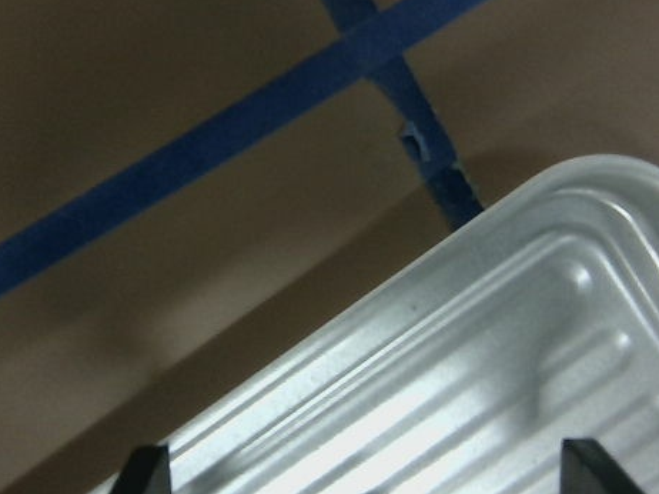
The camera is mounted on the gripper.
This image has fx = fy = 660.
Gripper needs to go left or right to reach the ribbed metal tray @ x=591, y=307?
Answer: right
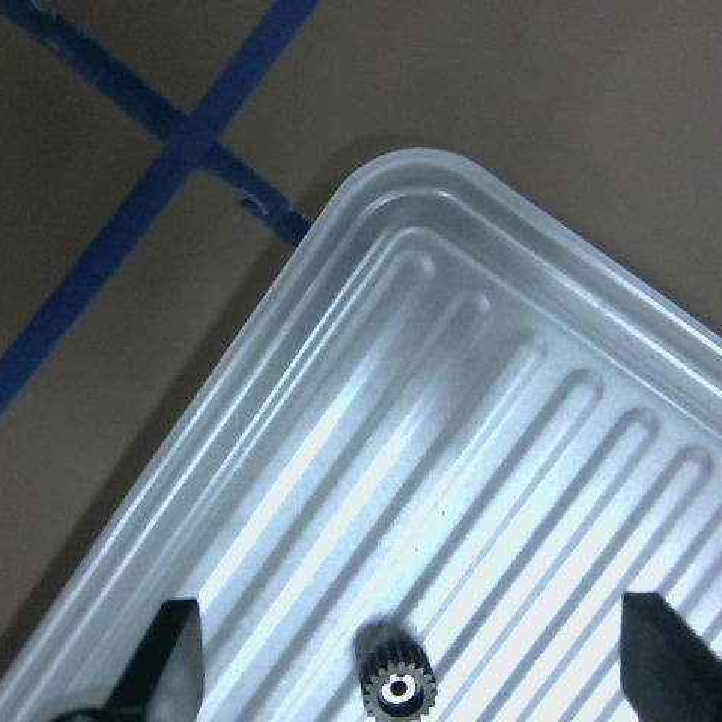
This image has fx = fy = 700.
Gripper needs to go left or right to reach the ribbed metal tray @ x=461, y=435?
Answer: right
